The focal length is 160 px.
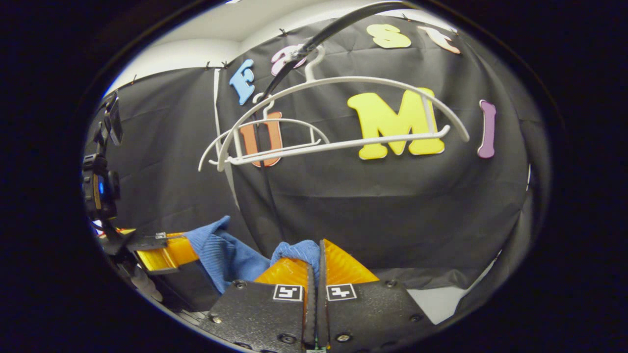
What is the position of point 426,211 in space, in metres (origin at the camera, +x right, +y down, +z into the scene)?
(0.488, 0.155, 0.549)

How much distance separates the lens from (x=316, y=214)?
0.776 m

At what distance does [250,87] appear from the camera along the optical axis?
709mm

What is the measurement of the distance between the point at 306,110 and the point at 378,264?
1.015m

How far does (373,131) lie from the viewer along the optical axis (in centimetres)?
55.1

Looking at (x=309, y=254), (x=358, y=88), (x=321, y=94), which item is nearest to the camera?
(x=309, y=254)

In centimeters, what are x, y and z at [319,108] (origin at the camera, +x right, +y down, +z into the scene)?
(1.6, -36.0, 61.9)

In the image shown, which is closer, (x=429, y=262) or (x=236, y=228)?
(x=429, y=262)

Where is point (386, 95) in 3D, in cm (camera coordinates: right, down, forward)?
(28.2, -38.3, 48.1)

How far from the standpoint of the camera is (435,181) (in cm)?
49.3

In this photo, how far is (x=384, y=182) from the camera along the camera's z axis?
59.5cm

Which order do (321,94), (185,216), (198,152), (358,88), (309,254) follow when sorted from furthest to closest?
(185,216) → (198,152) → (321,94) → (358,88) → (309,254)

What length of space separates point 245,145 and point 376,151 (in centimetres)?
73.3

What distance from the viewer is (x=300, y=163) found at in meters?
0.731

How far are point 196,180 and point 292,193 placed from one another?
0.596 meters

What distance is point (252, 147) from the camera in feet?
2.725

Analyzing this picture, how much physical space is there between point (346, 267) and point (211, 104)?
112.8 cm

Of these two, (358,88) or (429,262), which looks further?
(429,262)

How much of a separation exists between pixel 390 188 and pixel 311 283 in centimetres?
60.4

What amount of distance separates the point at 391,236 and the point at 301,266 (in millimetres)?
718

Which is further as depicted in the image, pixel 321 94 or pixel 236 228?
pixel 236 228

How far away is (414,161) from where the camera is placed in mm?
515

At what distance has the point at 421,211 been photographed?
0.559 metres
